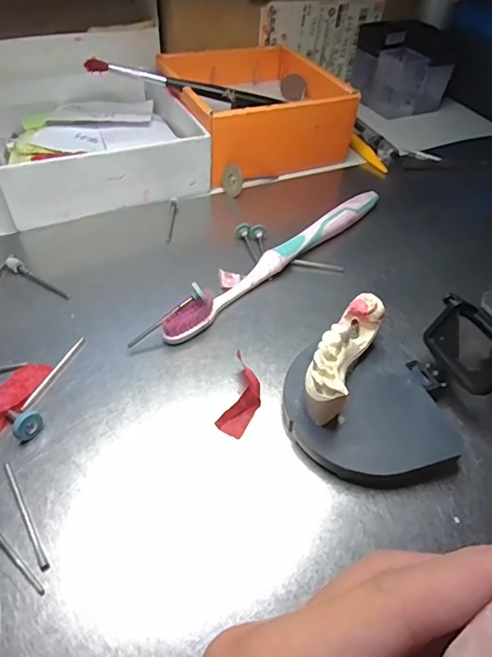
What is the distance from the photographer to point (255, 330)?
0.226 meters

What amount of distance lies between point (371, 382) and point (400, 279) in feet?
0.299

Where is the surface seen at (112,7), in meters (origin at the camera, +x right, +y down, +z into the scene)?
(-0.123, -0.294, 0.407)

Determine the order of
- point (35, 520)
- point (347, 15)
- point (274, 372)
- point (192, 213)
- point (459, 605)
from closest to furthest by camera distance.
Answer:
point (459, 605) → point (35, 520) → point (274, 372) → point (192, 213) → point (347, 15)

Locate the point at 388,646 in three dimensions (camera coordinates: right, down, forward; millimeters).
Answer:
(30, 67, 94)

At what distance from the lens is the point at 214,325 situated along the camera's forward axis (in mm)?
227

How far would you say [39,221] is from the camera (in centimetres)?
27.5

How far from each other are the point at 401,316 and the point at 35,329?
188 mm

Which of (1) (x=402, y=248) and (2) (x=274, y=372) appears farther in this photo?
(1) (x=402, y=248)

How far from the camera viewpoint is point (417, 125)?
41.8cm

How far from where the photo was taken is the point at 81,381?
200mm

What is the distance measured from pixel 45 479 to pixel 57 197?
0.175m

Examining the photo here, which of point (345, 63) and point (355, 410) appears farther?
point (345, 63)

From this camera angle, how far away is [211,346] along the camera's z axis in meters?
0.217

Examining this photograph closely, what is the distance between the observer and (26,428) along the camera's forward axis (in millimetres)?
175

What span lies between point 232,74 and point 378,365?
301mm

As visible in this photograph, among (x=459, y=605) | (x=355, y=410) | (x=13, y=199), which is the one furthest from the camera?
(x=13, y=199)

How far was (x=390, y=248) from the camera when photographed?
11.10 inches

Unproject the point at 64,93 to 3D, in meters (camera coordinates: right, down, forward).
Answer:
(-0.143, -0.185, 0.350)

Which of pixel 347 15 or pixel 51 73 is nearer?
pixel 51 73

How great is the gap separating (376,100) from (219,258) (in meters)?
0.246

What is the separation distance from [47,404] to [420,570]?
155 millimetres

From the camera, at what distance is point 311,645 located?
9.4 centimetres
